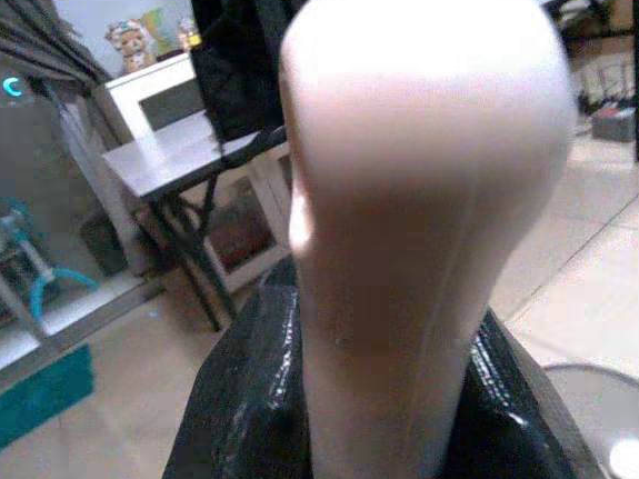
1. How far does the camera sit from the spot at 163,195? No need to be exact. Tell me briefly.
The depth is 773 mm.
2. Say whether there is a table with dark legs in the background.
Yes, a table with a light top and dark legs stands in the background.
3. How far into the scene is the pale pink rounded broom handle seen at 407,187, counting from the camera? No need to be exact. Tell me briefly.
About 50 mm from the camera.
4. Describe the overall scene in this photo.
A pale, rounded, smooth object fills the center of the view, close to the camera, with dark shiny material on both sides of its lower part. Behind it is a tilted view of a room with a light tiled floor, a table with dark legs and a grey curtain beside a glass panel on the left.
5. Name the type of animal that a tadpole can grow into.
A tadpole can grow into a frog or a toad.
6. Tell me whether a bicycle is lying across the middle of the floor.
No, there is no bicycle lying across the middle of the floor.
